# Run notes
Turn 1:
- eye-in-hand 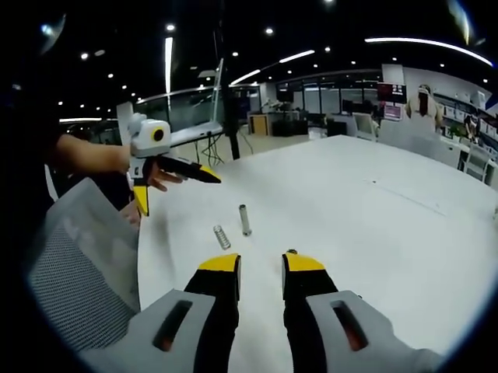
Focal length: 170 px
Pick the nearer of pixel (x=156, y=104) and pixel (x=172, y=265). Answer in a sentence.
Pixel (x=172, y=265) is closer to the camera.
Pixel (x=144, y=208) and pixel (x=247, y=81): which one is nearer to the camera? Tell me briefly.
Should be pixel (x=144, y=208).
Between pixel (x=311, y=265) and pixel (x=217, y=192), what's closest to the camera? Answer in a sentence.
That would be pixel (x=311, y=265).
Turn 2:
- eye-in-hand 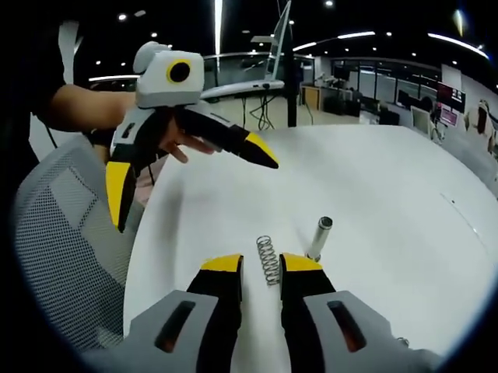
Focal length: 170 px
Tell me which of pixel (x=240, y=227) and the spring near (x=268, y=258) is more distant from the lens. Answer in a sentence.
Pixel (x=240, y=227) is the farther one.
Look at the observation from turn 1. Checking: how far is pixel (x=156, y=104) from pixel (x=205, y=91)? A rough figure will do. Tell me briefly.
Close to 1.88 m.
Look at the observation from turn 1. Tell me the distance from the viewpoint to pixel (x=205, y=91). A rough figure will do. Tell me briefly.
Depth: 5.11 m.
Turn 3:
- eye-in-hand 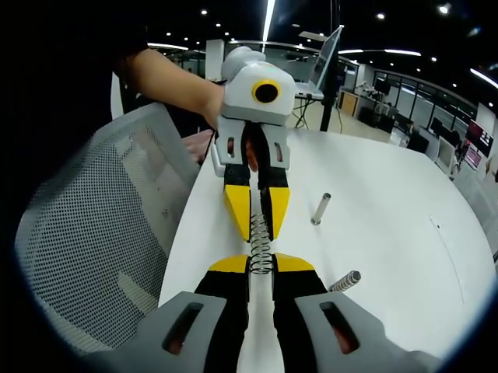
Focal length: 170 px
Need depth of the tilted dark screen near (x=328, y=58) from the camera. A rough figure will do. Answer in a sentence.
The depth is 0.33 m.
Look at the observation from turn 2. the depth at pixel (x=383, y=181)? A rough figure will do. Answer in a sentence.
I'd estimate 0.24 m.
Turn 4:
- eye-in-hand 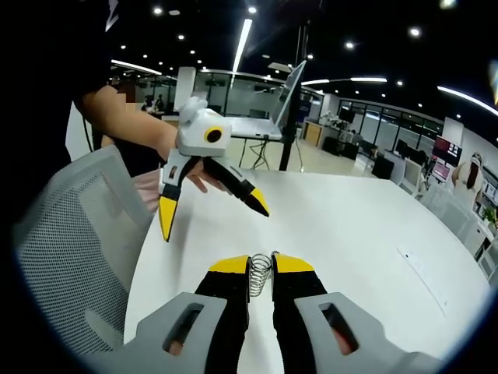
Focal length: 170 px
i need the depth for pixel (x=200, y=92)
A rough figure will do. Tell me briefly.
About 5.13 m.
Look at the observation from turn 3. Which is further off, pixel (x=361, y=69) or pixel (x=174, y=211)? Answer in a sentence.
The more distant is pixel (x=361, y=69).
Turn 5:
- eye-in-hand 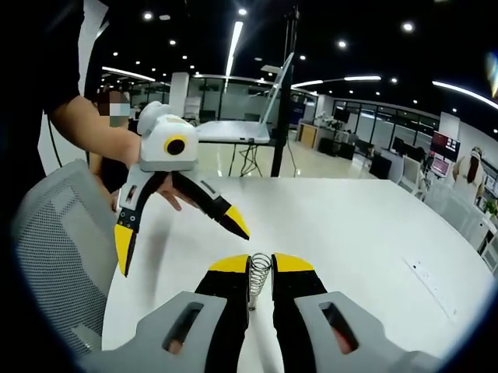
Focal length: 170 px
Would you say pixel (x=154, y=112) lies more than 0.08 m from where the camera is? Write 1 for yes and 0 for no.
1
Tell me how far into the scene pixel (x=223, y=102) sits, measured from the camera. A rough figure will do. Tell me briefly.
About 5.36 m.
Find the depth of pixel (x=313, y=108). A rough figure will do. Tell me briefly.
About 5.48 m.
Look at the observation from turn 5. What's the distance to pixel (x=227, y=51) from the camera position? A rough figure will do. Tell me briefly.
Roughly 3.66 m from the viewpoint.
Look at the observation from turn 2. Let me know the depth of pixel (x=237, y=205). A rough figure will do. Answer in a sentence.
The depth is 0.22 m.
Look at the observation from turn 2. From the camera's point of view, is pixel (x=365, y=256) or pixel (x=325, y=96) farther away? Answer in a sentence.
Pixel (x=325, y=96) lies farther out.
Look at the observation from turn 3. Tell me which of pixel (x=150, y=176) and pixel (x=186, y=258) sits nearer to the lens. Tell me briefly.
Pixel (x=186, y=258).
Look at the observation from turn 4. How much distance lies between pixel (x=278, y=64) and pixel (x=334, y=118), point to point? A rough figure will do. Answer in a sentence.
That's roughly 2.55 m.
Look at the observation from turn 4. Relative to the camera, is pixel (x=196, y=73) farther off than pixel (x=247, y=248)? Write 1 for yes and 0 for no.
1
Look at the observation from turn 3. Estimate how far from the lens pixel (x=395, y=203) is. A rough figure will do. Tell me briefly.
0.28 m, roughly.
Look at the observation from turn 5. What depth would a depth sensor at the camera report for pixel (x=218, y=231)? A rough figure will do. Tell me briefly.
Looks like 0.30 m.
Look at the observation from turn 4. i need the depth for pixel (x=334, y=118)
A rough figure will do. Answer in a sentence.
That's 4.84 m.
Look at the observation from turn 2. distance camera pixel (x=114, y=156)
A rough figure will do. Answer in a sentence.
The camera is 0.09 m from pixel (x=114, y=156).
